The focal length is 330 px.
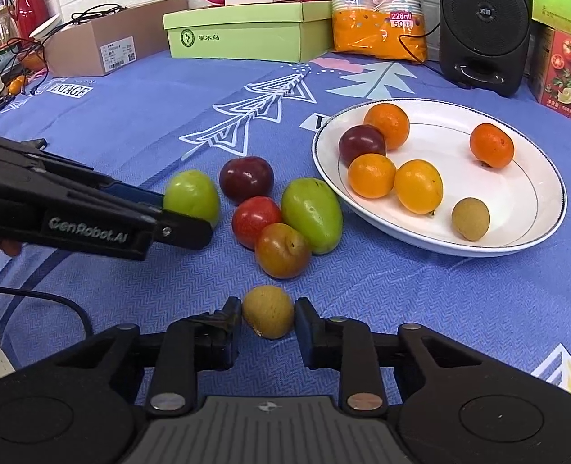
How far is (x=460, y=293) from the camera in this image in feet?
0.538

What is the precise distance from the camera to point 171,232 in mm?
154

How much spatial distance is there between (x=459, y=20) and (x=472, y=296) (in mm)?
355

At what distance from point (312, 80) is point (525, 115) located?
27.2cm

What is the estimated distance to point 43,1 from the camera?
78.4 cm

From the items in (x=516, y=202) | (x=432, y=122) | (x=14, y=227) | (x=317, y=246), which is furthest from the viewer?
(x=432, y=122)

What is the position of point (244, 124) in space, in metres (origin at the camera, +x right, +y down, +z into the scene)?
(-0.039, -0.104, 0.312)

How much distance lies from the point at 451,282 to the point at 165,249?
6.80 inches

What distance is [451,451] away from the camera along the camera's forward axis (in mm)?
41

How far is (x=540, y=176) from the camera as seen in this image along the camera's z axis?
21.0 cm

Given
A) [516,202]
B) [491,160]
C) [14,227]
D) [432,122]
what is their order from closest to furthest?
[14,227] → [516,202] → [491,160] → [432,122]

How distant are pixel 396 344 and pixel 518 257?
0.153 m

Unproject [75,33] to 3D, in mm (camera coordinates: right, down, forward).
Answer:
(-413, -394, 483)

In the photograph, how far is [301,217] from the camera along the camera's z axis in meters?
0.188

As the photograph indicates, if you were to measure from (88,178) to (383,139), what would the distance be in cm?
20.2

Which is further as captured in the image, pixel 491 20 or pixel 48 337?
pixel 491 20

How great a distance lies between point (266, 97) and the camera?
35.6cm

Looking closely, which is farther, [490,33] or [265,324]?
[490,33]

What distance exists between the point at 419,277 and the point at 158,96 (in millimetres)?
377

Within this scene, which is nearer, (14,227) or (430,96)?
(14,227)

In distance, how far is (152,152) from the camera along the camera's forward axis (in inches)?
11.21

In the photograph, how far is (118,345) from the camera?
0.237 ft

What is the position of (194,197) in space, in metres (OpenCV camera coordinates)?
(-0.053, -0.020, 0.192)
